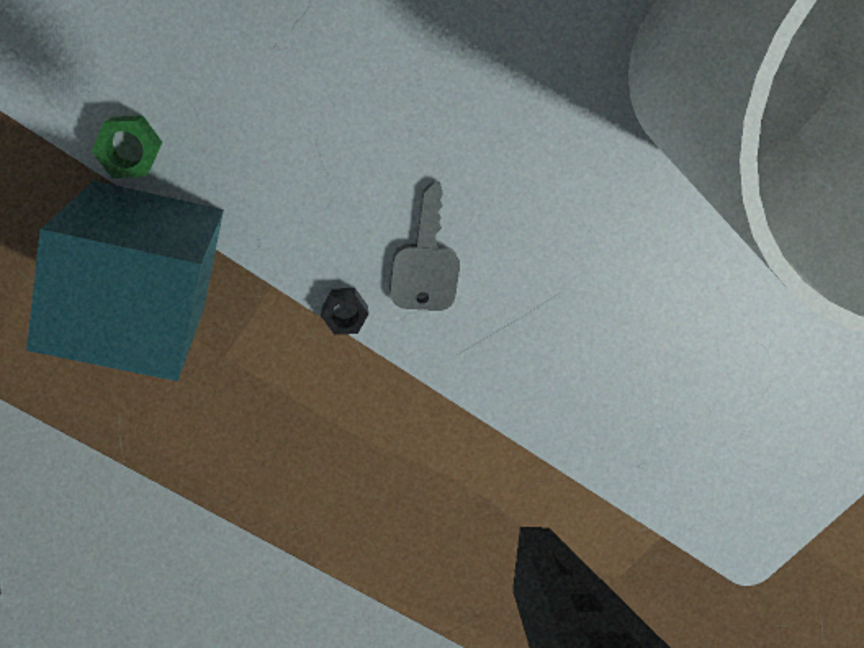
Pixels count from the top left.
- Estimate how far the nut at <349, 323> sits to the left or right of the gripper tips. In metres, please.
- Right 0.019 m
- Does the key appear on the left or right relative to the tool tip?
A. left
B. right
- B
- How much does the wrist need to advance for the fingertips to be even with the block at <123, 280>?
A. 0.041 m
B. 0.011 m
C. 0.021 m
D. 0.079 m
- D
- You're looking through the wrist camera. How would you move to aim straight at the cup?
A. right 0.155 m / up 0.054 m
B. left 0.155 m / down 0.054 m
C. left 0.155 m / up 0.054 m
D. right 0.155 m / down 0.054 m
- A
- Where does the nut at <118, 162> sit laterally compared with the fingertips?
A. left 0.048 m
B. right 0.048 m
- A
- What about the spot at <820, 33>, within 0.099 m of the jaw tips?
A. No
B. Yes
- A
